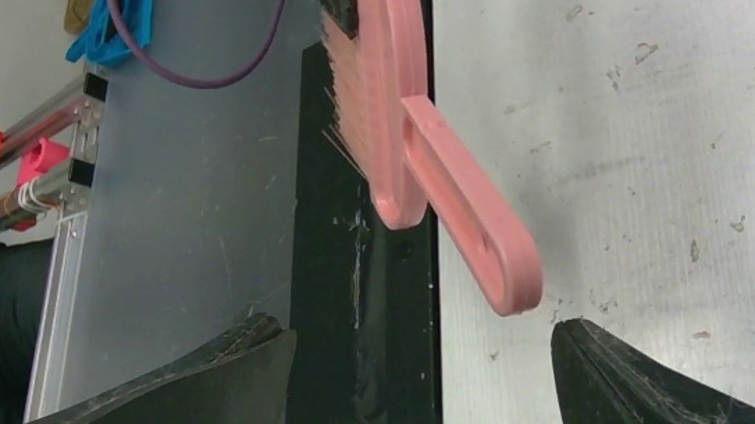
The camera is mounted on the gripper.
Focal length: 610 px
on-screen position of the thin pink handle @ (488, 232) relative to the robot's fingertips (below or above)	above
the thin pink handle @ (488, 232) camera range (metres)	0.14
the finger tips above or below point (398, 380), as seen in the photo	above
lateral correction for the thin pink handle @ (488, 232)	right
